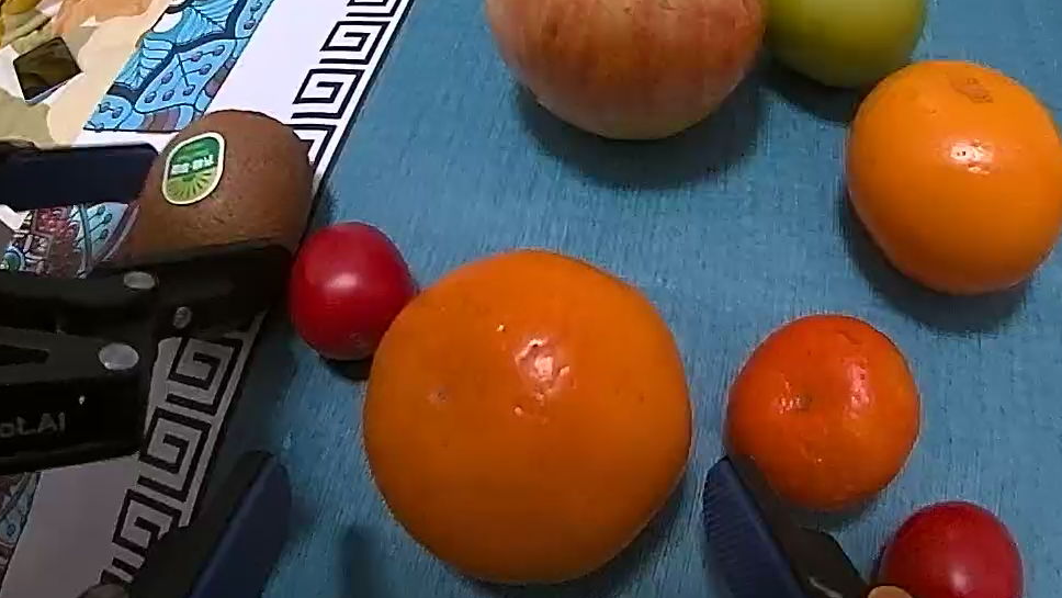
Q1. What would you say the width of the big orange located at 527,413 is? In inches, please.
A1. The span of the big orange located at 527,413 from edge to edge is 2.2 inches.

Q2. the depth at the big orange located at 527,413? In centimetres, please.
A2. The distance between the lens and the big orange located at 527,413 is 9.9 centimetres.

